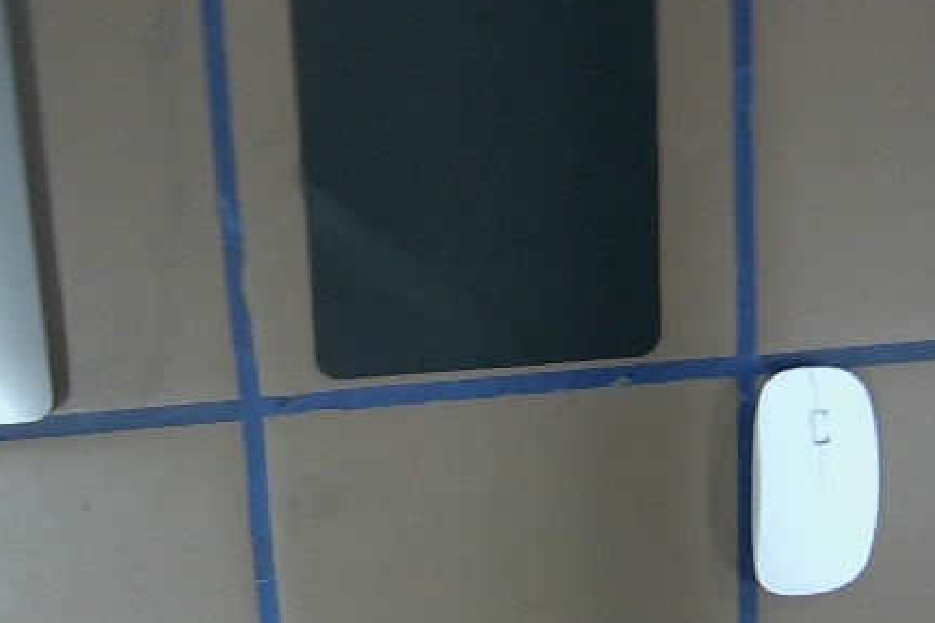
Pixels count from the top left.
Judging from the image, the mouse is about eleven centimetres long.
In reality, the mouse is six centimetres wide.
